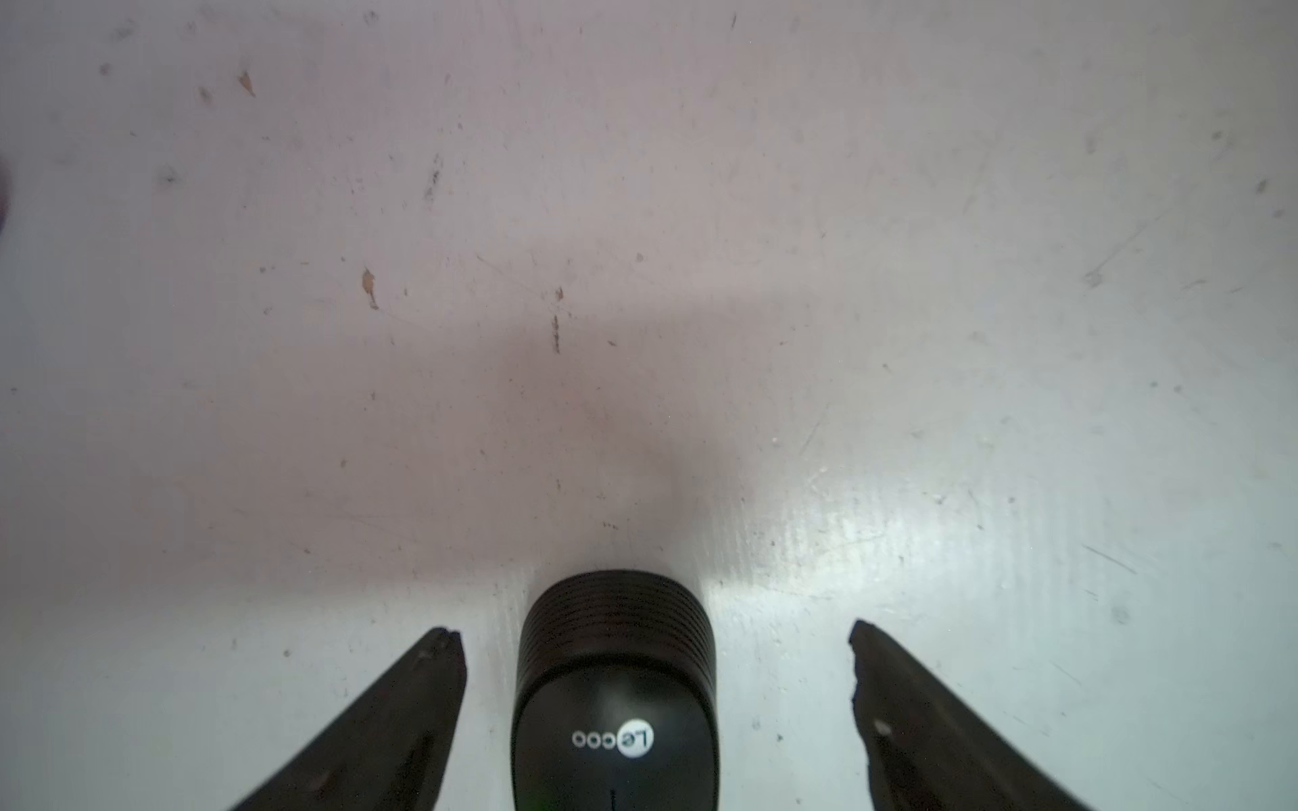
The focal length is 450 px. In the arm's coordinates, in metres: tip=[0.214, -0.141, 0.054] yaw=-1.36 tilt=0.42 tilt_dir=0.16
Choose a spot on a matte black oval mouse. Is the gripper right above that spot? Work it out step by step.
Matte black oval mouse: pixel (615, 702)
Spot straight below the gripper: (648, 576)
Gap right in the picture: about -0.008 m
Gap up in the picture: about -0.024 m
Picture right, in the arm's axes = (cos(yaw), sin(yaw)) = (cos(-1.36), sin(-1.36)) = (0.209, -0.978)
Picture up, in the arm's axes = (-sin(yaw), cos(yaw)) = (0.978, 0.209)
Move = gap right * picture right + gap up * picture up = -0.008 * (0.209, -0.978) + (-0.024) * (0.978, 0.209) = (-0.025, 0.003) m
Target = tip + move = (0.214, -0.141) + (-0.025, 0.003) = (0.189, -0.138) m
Distance to move = sqrt((-0.025)^2 + 0.003^2) = 0.025 m
Lined up (within 0.02 m)? 0.025 >= 0.02, so no
